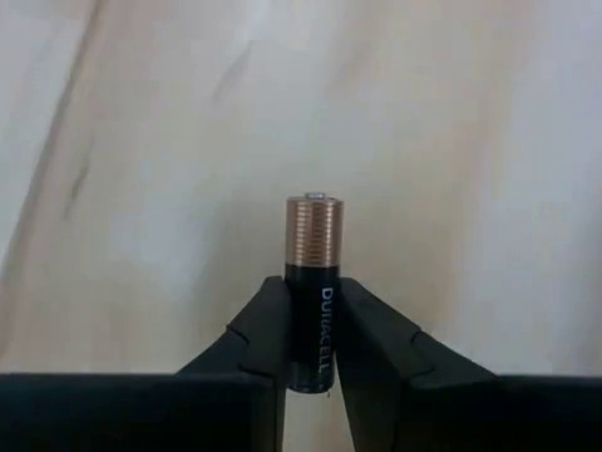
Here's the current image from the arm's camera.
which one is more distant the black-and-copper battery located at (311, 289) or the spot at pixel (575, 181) The spot at pixel (575, 181), it's more distant.
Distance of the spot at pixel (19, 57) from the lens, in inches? I'd estimate 4.4 inches.
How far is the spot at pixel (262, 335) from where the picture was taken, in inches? 2.8 inches.
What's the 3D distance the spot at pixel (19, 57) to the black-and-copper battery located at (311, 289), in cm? 10.7 centimetres
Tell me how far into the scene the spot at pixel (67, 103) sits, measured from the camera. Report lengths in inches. Depth: 4.5 inches.
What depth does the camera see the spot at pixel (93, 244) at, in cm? Estimated at 11.5 centimetres.
